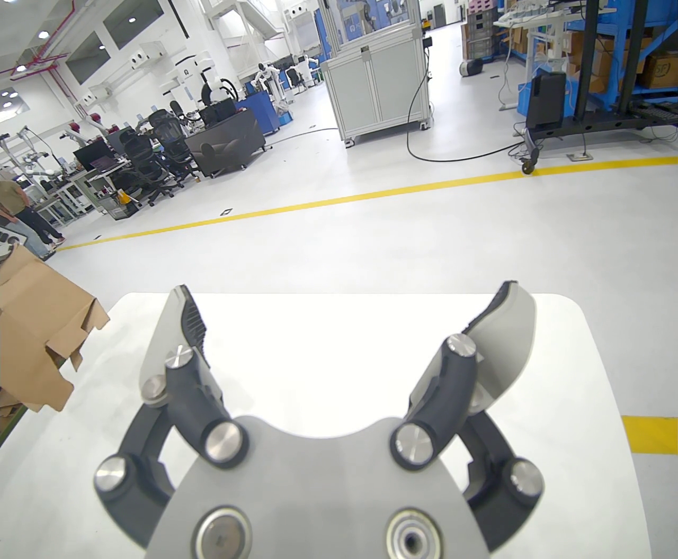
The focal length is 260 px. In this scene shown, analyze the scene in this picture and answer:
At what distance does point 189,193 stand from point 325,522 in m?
4.161

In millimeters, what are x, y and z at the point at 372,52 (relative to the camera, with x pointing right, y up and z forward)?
(338, 1770, 1978)

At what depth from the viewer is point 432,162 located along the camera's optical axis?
2031 mm

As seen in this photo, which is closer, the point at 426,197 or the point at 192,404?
the point at 192,404

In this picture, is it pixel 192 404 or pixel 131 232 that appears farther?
pixel 131 232

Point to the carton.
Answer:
(37, 328)

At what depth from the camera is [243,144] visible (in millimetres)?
3081

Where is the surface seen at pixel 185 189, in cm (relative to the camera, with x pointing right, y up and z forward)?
(-223.7, 120.5, 379.7)

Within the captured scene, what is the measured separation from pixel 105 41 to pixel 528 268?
9.406 metres

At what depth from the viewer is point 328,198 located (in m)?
2.134

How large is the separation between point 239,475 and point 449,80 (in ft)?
17.011

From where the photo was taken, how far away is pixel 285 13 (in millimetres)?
5263

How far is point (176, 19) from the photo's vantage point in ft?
17.207

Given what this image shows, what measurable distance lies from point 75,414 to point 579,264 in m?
1.643

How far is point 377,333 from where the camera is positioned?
37.5cm

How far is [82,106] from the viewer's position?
565.1cm

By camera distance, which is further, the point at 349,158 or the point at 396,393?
the point at 349,158

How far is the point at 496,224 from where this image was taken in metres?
1.308
